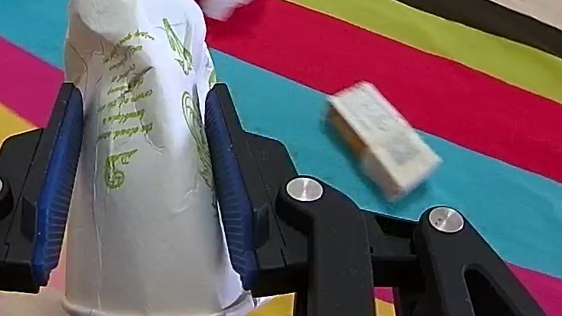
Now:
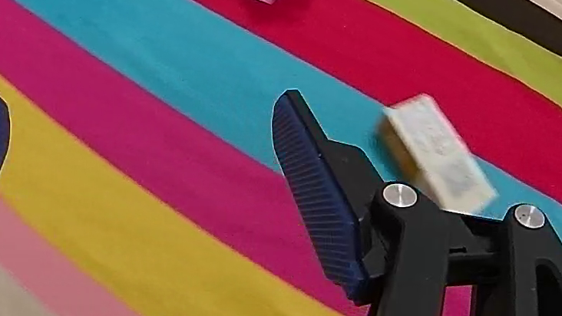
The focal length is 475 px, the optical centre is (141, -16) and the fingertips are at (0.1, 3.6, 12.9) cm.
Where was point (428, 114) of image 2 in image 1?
[369, 98]
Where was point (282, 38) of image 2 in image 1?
[236, 49]
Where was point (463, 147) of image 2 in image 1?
[404, 123]
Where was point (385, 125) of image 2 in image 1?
[330, 110]
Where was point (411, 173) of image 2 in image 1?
[359, 148]
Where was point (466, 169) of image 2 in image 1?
[408, 141]
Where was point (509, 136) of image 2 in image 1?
[450, 110]
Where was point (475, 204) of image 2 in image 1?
[417, 172]
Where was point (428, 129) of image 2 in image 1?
[369, 110]
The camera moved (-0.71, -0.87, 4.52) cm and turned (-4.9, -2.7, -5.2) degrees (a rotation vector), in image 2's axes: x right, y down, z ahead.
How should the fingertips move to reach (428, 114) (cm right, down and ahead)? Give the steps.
Match in image 1: (369, 98)
Lens distortion: too large to triangulate
Depth: about 19.5 cm
Right of the camera: about 14.0 cm
Down from the camera: about 6.4 cm
Offset = (right, down, depth) - fingertips = (14.0, 6.4, 19.5) - (0.1, 3.6, 12.9) = (13.9, 2.8, 6.6) cm
Between the fingers? no
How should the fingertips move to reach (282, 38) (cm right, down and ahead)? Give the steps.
Match in image 1: (236, 49)
Lens distortion: too large to triangulate
Depth: about 25.4 cm
Right of the camera: about 7.8 cm
Down from the camera: about 3.0 cm
Offset = (right, down, depth) - fingertips = (7.8, 3.0, 25.4) - (0.1, 3.6, 12.9) = (7.7, -0.6, 12.5) cm
Between the fingers? no
